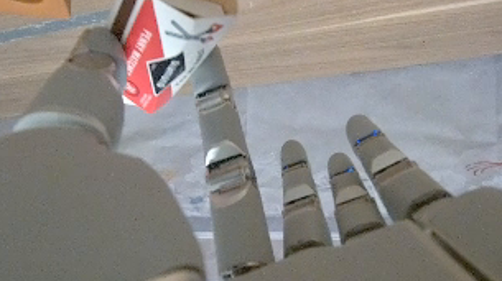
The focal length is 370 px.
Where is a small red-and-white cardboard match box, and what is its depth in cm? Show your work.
Pixel: (176, 9)
Edges: (115, 13), (204, 58)
Size in pixels = sqrt((204 - 115)**2 + (58 - 13)**2) = 100 px
Physical size ~ 3.3 cm
Distance = focal length * physical size / size in pixels = 370 * 3.3 / 100 = 12.2 cm
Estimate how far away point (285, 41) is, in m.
0.393
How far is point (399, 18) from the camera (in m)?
0.354
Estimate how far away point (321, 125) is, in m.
0.526
